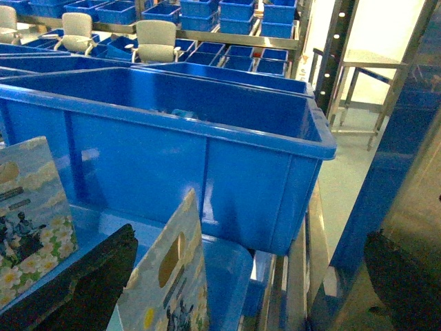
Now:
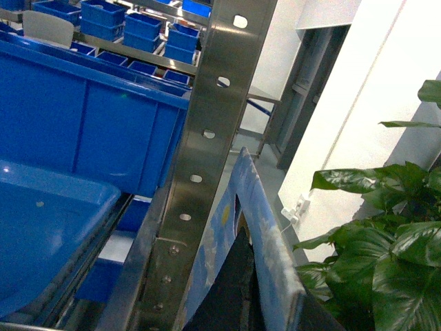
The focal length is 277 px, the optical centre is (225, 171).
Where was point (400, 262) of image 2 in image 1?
out of view
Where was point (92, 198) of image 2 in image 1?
[223, 264]
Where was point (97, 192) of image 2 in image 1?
[227, 257]
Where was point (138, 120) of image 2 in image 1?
[268, 174]
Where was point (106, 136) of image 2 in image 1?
[231, 193]
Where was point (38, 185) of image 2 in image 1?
hidden
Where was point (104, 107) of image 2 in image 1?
[228, 164]
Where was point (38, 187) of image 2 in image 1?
hidden
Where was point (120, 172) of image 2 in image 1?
[248, 230]
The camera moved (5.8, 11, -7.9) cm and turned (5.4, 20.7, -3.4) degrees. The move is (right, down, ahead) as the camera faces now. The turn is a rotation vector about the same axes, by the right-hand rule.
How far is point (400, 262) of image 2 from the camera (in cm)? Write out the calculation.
Same point in image 1: out of view, so can't triangulate
Estimated depth ≈ 64.8 cm
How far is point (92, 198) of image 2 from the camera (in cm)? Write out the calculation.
Same point in image 1: (223, 264)
Lens distortion: small
With the camera's turn undone = (223, 264) rotated by (-5.4, -20.7, 3.4) degrees = (109, 299)
Shift in y = 299 − 198 = 101 px
Pixels from centre = 299 − 171 = 128 px
Depth = (focal length × move down − pixels from centre × move ahead) / shift = (277 × 11 − 128 × (-7.9)) / 101 = (3047 − (-1011.2)) / 101 = 4058.2 / 101 = 40.2 cm
